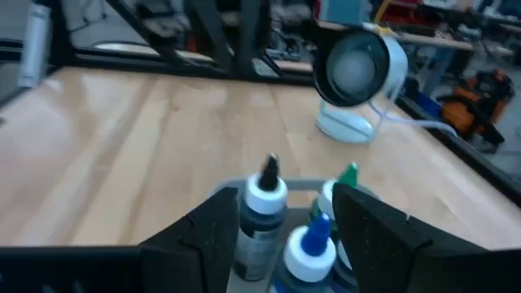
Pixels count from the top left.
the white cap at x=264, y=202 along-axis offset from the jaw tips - 2 inches
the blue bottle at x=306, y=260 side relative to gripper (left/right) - right
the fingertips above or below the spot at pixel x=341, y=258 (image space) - above
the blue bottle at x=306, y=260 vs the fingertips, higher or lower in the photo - lower
